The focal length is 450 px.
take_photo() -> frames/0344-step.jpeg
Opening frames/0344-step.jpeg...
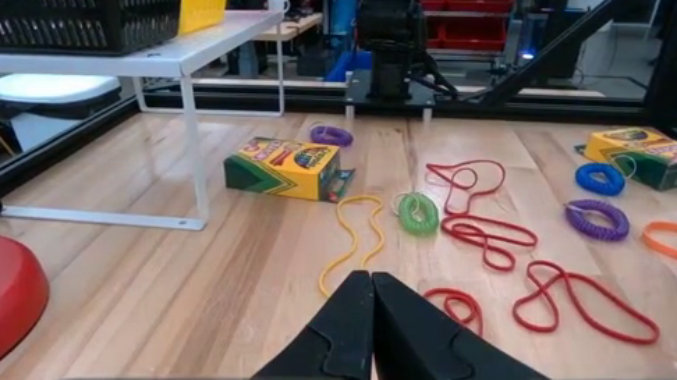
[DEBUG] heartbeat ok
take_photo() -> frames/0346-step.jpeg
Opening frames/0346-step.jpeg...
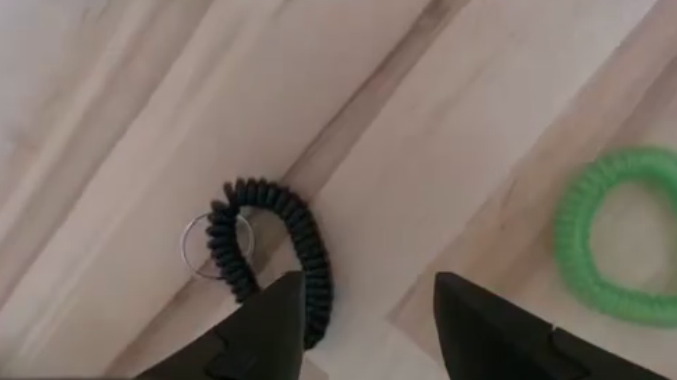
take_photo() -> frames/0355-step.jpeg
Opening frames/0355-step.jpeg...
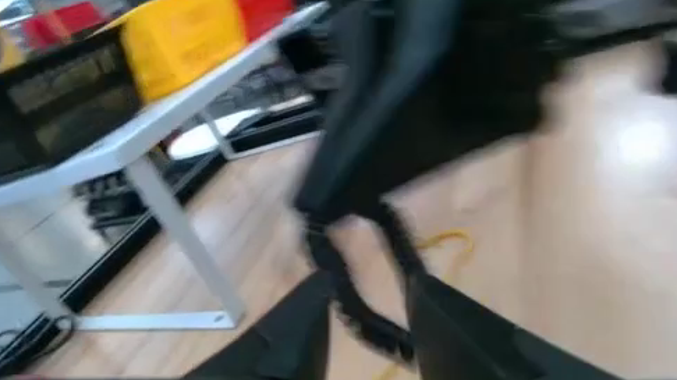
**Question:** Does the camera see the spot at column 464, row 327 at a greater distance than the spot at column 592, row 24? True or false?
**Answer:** False.

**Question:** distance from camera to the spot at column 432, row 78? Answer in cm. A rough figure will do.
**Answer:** The spot at column 432, row 78 sits about 13 centimeters away.

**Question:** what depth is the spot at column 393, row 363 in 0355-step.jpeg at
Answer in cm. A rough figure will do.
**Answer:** Looks like 22 centimeters.

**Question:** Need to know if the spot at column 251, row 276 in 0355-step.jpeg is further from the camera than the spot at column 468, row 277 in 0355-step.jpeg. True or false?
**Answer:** True.

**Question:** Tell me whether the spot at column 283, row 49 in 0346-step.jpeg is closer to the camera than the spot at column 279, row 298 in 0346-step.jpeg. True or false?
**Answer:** False.

